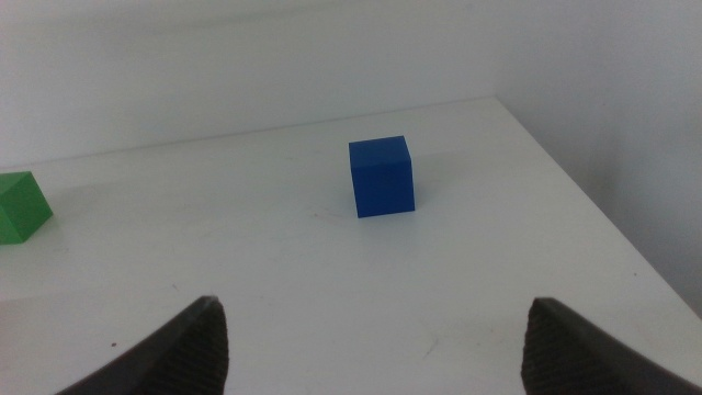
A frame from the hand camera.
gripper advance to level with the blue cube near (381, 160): 297 mm
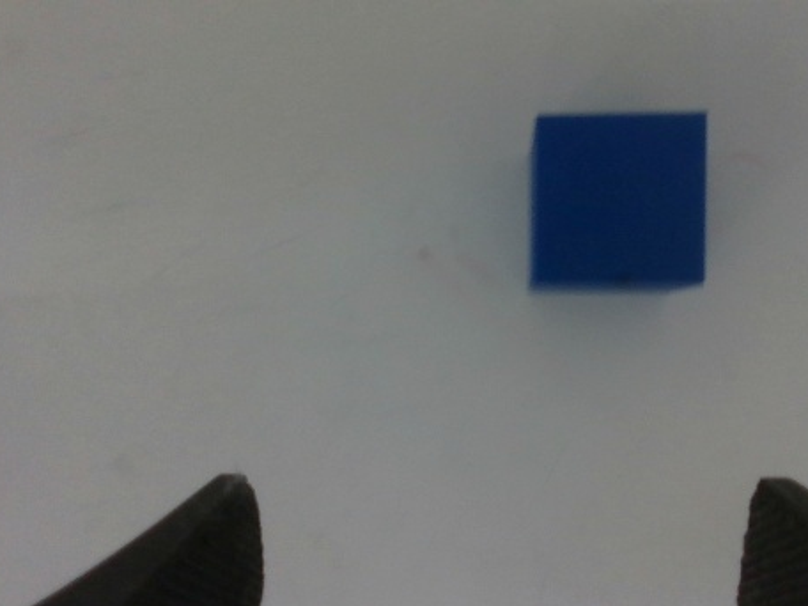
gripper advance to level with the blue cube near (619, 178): 140 mm
